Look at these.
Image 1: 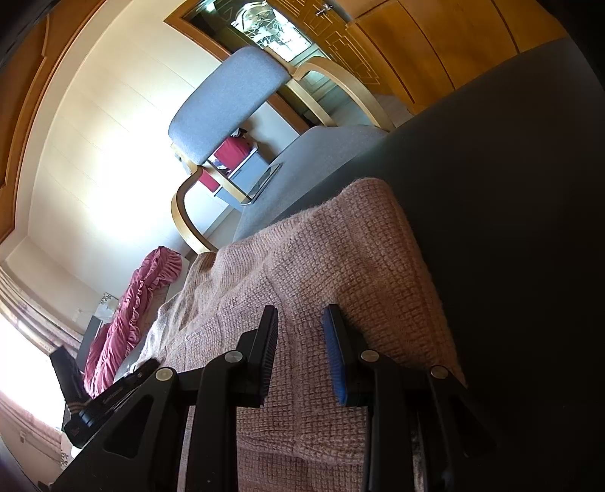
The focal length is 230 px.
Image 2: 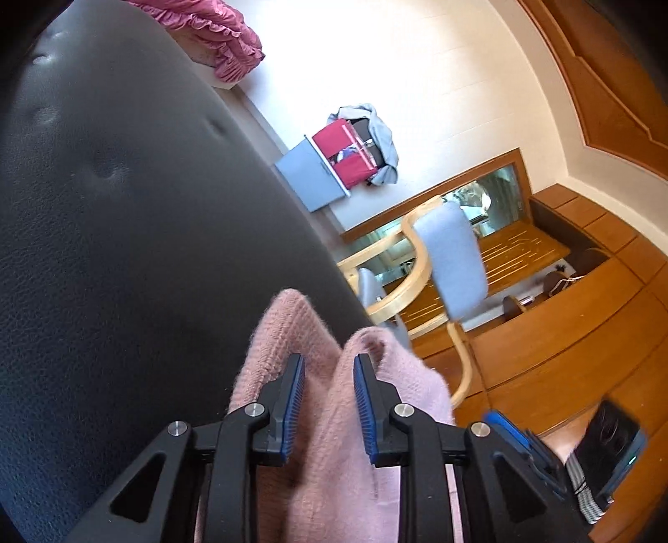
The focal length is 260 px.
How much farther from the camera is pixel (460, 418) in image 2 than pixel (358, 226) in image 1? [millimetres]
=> 993
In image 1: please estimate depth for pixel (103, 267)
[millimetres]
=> 2570
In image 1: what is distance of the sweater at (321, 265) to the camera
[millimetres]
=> 141
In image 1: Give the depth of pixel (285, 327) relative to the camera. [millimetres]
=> 138
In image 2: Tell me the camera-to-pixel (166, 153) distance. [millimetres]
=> 124
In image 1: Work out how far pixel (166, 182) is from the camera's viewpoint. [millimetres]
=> 2240
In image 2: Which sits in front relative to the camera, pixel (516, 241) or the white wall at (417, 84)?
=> white wall at (417, 84)
